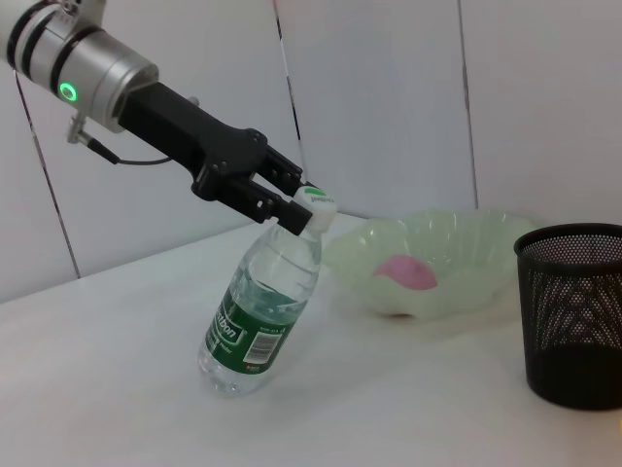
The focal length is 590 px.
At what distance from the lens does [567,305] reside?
14.64 inches

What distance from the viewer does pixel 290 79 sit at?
984mm

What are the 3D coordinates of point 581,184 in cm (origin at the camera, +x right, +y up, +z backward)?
(25.7, 4.9, -57.9)

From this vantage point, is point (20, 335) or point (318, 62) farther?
point (318, 62)

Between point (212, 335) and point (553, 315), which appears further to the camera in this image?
point (212, 335)

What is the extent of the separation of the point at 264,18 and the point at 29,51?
0.626 metres

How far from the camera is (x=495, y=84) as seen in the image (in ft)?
2.074

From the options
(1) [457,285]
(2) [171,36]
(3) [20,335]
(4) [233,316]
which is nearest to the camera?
(4) [233,316]

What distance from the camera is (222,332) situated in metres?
0.448

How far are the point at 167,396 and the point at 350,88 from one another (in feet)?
1.721

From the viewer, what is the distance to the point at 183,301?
0.713 metres

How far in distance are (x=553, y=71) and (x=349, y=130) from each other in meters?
0.364

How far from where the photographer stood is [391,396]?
443 mm

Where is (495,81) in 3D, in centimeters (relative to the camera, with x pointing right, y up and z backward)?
(18.9, 16.4, -63.1)

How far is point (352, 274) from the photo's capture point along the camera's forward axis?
24.81 inches

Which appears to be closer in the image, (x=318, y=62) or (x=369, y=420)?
(x=369, y=420)

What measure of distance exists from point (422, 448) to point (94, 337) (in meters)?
0.414

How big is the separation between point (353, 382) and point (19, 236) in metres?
0.602

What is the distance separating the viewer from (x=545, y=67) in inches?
22.64

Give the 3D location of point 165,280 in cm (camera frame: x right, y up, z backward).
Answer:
(-20.6, -6.2, -80.0)

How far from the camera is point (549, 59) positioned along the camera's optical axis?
56.9cm

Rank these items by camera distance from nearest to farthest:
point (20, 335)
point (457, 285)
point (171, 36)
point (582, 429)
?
1. point (582, 429)
2. point (457, 285)
3. point (20, 335)
4. point (171, 36)

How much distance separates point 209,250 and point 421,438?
0.575 m
